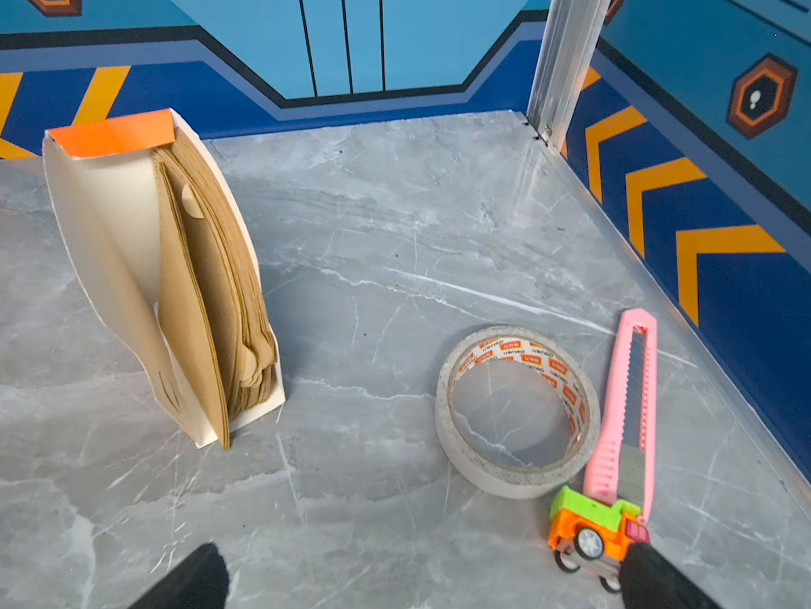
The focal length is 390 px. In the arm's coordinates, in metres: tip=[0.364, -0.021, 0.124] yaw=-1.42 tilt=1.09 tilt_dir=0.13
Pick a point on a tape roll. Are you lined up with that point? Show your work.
Tape roll: at (518, 478)
Where the gripper would land if it went straight down: (414, 600)
Offset right in the picture ≈ 0.052 m
Offset up in the picture ≈ 0.048 m
Picture right, in the arm's axes = (cos(yaw), sin(yaw)) = (cos(-1.42), sin(-1.42)) = (0.150, -0.989)
Picture up, in the arm's axes = (-sin(yaw), cos(yaw)) = (0.989, 0.150)
Move = offset right · picture right + offset up · picture up = 0.052 · (0.150, -0.989) + 0.048 · (0.989, 0.150) = (0.055, -0.044) m
Target = tip + move = (0.364, -0.021) + (0.055, -0.044) = (0.419, -0.065) m
Length of the move = √(0.055² + (-0.044)²) = 0.070 m
Lined up (within 0.02 m)? 0.070 ≥ 0.02, so no
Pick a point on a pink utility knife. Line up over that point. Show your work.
Pink utility knife: at (633, 417)
Where the gripper would land if it went straight down: (414, 600)
Offset right in the picture ≈ 0.128 m
Offset up in the picture ≈ 0.085 m
Picture right, in the arm's axes = (cos(yaw), sin(yaw)) = (cos(-1.42), sin(-1.42)) = (0.150, -0.989)
Picture up, in the arm's axes = (-sin(yaw), cos(yaw)) = (0.989, 0.150)
Move = offset right · picture right + offset up · picture up = 0.128 · (0.150, -0.989) + 0.085 · (0.989, 0.150) = (0.103, -0.114) m
Target = tip + move = (0.364, -0.021) + (0.103, -0.114) = (0.467, -0.135) m
Length of the move = √(0.103² + (-0.114)²) = 0.154 m
Already lined up (within 0.02 m)? 0.154 ≥ 0.02, so no
